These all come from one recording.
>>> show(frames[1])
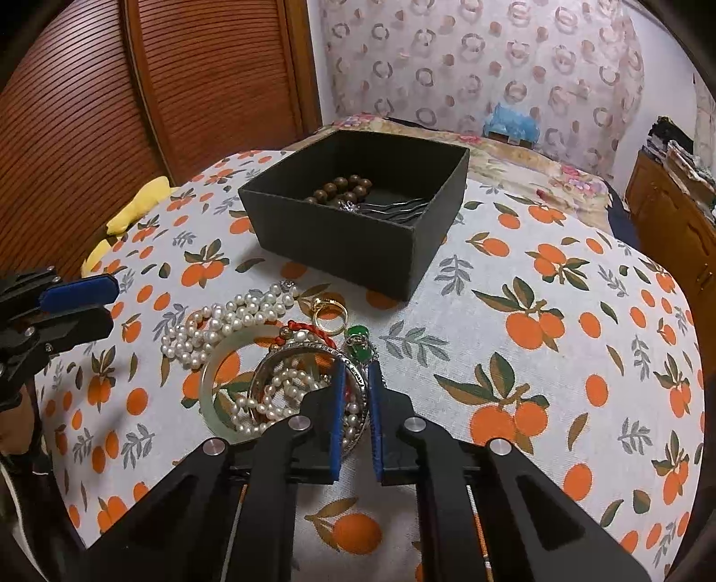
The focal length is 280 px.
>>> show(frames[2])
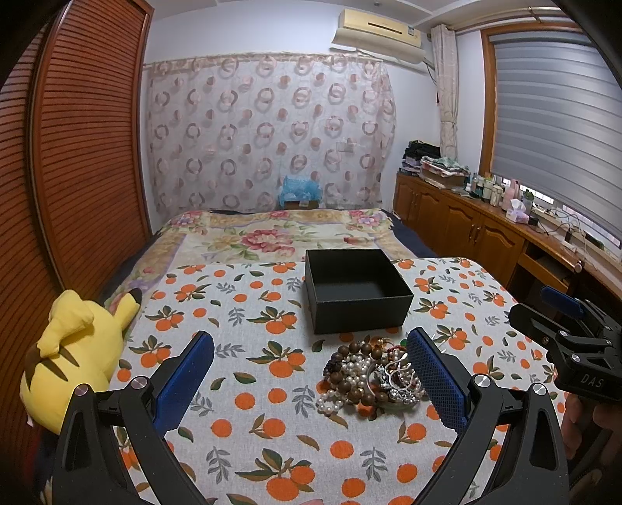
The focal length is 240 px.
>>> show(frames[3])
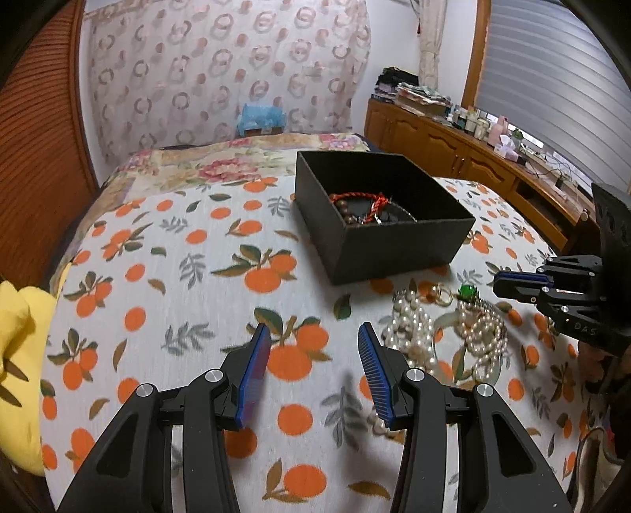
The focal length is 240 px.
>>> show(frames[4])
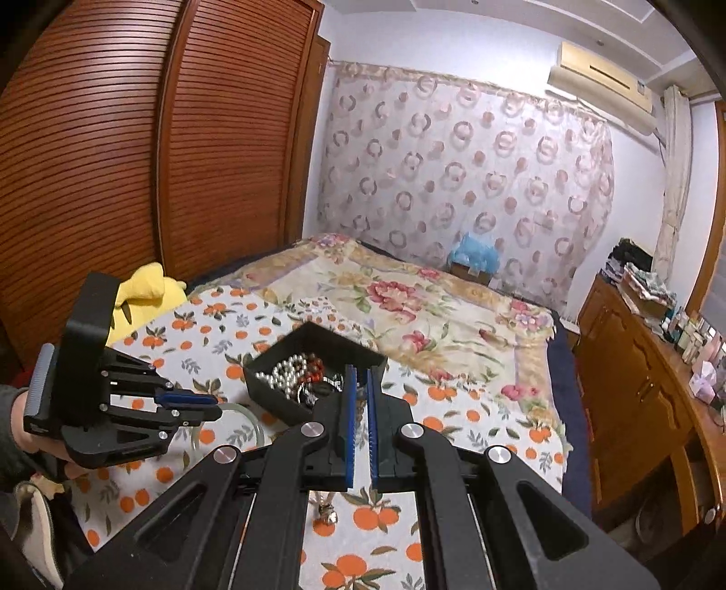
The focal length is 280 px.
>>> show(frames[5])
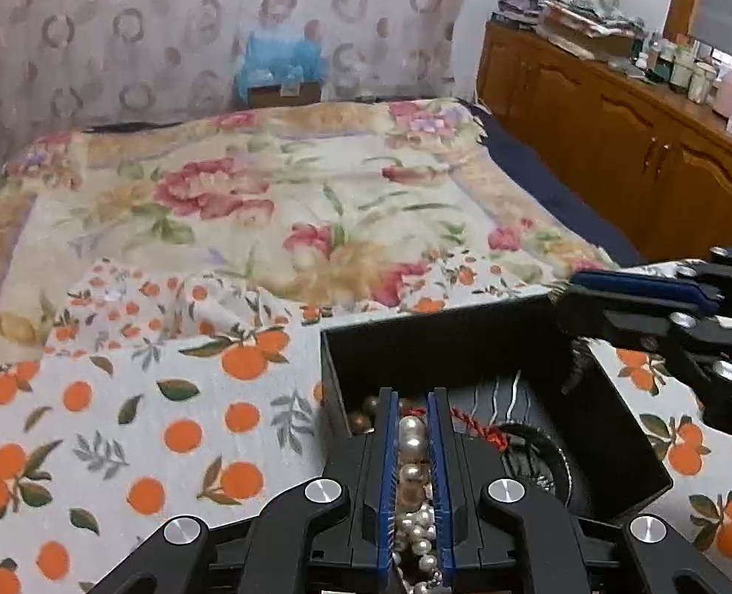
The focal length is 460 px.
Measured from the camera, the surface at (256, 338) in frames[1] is 159 millimetres away.
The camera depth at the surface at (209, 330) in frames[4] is 417 millimetres.
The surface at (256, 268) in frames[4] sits 1075 millimetres from the camera.
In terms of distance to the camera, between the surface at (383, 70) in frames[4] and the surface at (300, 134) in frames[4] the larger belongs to the surface at (383, 70) in frames[4].
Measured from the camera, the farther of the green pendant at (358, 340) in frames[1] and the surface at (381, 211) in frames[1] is the surface at (381, 211) in frames[1].
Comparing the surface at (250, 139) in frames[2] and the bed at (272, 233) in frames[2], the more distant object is the surface at (250, 139) in frames[2].
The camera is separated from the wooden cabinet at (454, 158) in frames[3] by 1228 millimetres.
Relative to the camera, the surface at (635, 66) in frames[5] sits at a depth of 1346 millimetres.
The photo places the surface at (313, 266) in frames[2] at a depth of 383 millimetres.
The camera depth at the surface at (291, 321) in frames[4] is 470 millimetres.
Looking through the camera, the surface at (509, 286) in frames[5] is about 729 millimetres away.
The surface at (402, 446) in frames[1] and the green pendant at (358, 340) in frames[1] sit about 71 millimetres from each other.
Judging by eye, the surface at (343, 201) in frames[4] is 2235 millimetres from the camera.
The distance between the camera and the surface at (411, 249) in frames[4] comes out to 2172 millimetres.
